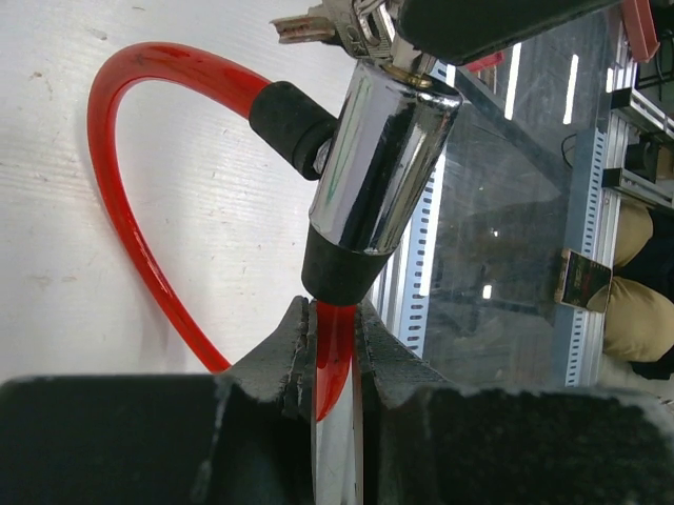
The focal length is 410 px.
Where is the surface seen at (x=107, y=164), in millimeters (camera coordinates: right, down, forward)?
(-125, -50, 224)

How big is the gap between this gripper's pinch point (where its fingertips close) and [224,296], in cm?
17.0

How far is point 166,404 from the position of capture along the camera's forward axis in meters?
0.033

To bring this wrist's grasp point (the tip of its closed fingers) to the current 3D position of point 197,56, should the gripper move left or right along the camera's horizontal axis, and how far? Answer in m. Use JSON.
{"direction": "left", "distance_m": 0.046}

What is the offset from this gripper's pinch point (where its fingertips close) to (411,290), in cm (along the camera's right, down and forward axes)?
(7.4, 1.6, 26.4)

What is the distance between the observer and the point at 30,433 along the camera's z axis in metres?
0.031

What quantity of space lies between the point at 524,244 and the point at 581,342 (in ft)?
0.791

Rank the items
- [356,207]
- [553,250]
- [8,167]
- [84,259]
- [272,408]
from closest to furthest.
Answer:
[272,408]
[356,207]
[8,167]
[84,259]
[553,250]

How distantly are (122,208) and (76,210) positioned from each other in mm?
27

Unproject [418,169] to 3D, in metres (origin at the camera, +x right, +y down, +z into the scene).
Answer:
(0.018, -0.019, 0.091)

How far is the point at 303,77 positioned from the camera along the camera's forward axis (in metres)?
0.322

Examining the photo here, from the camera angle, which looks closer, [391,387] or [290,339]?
[391,387]

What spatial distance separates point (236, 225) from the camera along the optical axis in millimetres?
300

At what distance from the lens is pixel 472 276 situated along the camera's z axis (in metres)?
0.470

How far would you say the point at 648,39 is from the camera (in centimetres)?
65.6

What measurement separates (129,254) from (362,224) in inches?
8.15

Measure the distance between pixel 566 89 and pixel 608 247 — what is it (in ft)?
0.916

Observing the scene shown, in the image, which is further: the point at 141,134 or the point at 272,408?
the point at 141,134

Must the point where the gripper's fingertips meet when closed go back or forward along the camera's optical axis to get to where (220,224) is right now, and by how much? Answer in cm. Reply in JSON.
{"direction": "forward", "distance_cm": 14.3}

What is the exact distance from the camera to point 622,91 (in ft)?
2.081

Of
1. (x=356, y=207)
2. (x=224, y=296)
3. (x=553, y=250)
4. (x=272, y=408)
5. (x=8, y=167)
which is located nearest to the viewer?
(x=272, y=408)

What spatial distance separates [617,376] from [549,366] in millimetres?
261

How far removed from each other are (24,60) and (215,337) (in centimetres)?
19.8

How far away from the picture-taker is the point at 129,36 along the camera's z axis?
250 mm

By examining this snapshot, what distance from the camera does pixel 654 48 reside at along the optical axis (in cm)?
66.3

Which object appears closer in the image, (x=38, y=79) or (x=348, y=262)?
(x=348, y=262)

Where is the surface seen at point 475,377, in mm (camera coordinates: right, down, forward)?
(164, 144, 490)
